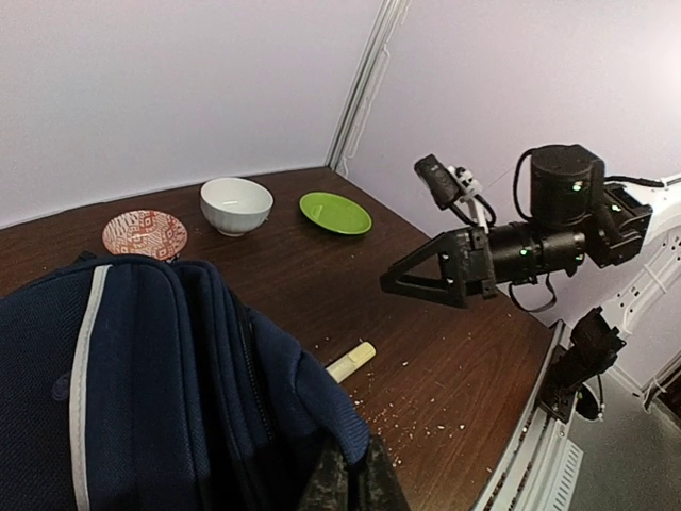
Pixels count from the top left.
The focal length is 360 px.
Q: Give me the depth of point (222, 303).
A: 12.3cm
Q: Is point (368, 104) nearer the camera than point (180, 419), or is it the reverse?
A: Point (180, 419)
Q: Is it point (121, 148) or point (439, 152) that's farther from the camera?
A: Point (439, 152)
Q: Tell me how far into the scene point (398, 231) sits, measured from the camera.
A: 78.1cm
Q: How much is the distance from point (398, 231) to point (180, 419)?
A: 71.1cm
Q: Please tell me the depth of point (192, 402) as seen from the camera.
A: 10.4cm
